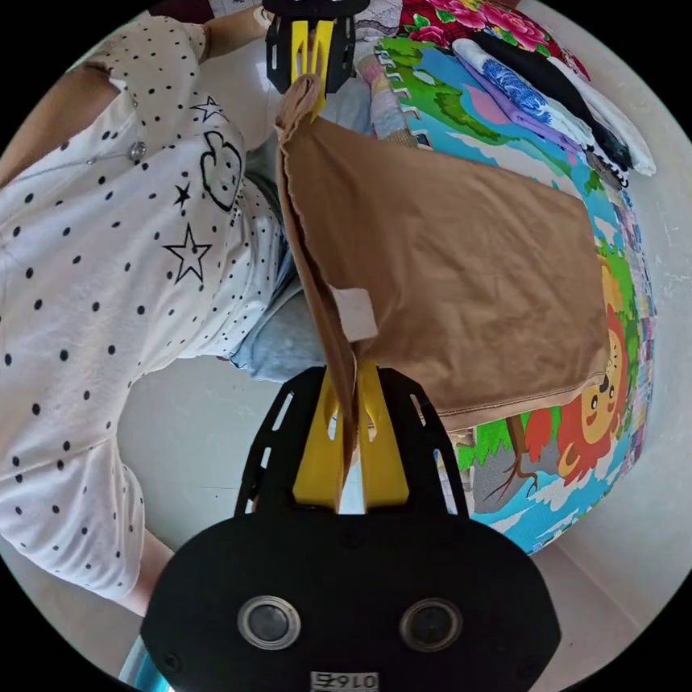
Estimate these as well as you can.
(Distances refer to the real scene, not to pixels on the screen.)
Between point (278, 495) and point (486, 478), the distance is 50.2 cm.
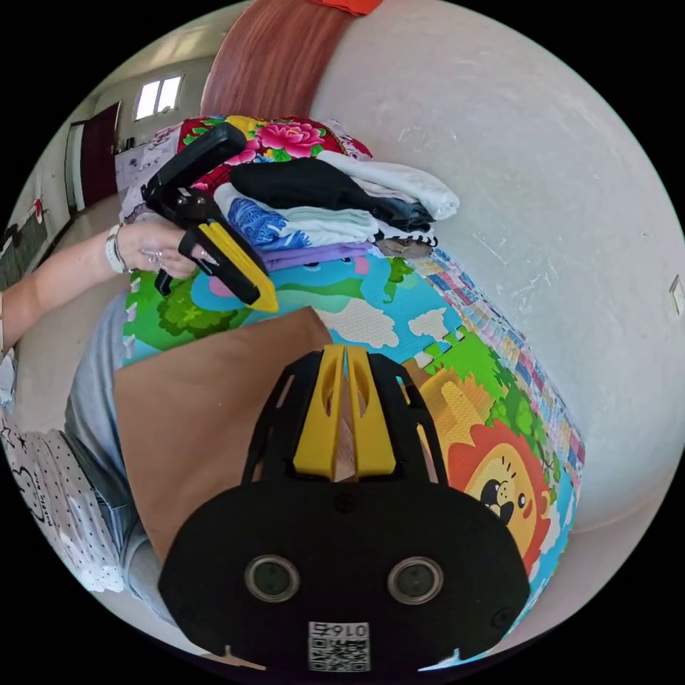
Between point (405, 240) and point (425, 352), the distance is 50.3 cm.
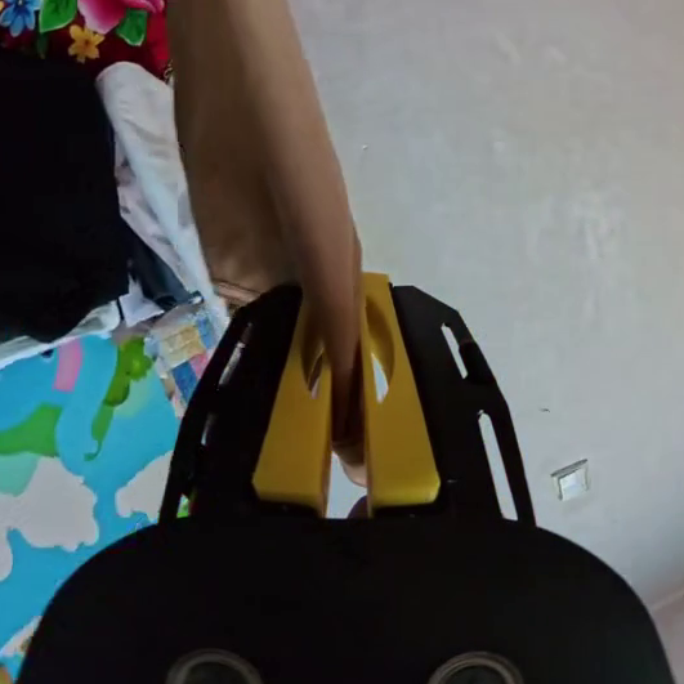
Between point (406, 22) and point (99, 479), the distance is 142.2 cm.
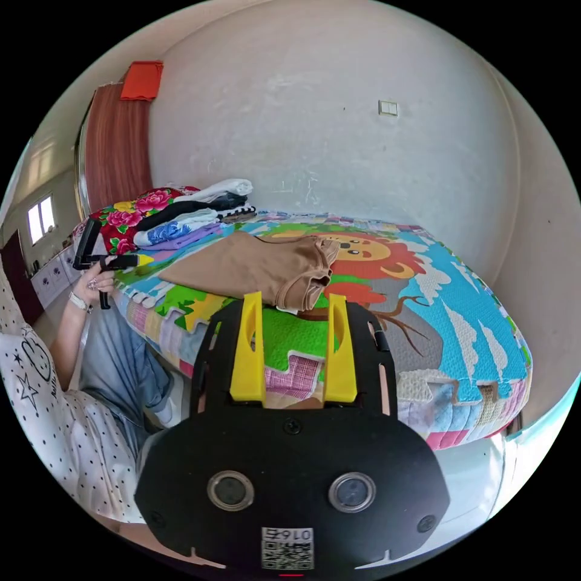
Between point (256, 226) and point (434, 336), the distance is 104.1 cm.
